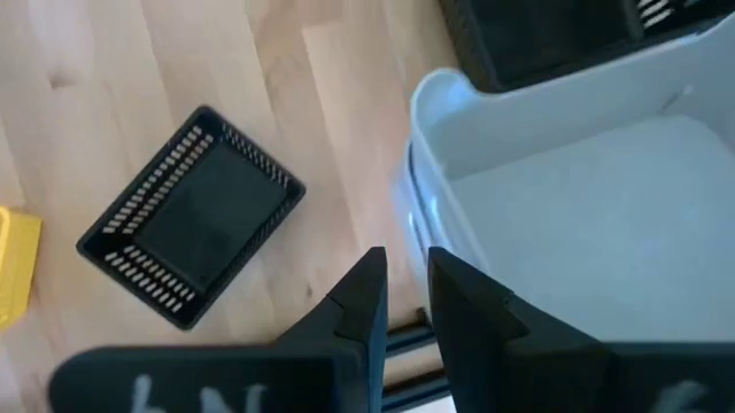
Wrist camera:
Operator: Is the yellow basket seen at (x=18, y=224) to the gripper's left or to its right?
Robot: left
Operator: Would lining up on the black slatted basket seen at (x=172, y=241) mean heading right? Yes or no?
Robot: No.
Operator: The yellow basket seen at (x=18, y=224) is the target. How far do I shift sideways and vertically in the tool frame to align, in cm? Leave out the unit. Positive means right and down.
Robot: [-29.8, 6.6]
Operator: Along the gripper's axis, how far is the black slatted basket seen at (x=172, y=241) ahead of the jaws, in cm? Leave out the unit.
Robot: 21.8
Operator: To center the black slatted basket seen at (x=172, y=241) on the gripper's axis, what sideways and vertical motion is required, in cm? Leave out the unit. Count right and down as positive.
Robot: [-19.1, 9.7]
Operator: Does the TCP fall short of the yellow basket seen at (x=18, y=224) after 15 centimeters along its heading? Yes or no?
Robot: Yes.
